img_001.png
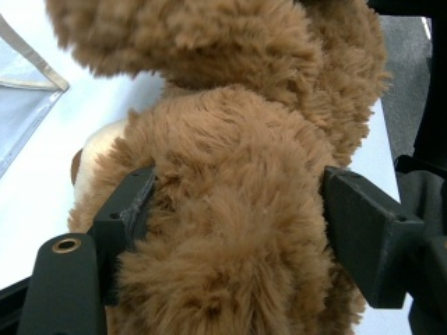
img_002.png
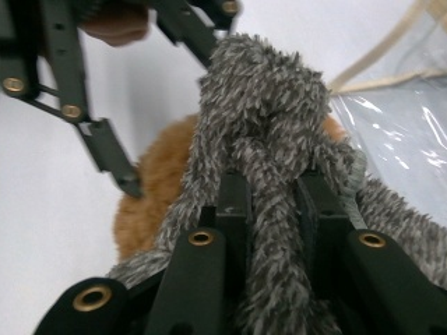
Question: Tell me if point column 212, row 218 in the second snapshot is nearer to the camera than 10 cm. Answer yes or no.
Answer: yes

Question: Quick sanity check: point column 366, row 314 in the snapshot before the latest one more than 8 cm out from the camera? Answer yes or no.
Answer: yes

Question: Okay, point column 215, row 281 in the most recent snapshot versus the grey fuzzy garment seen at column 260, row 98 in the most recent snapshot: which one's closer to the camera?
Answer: point column 215, row 281 in the most recent snapshot

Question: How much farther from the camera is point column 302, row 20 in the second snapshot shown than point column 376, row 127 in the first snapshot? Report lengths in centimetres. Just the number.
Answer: 11.9

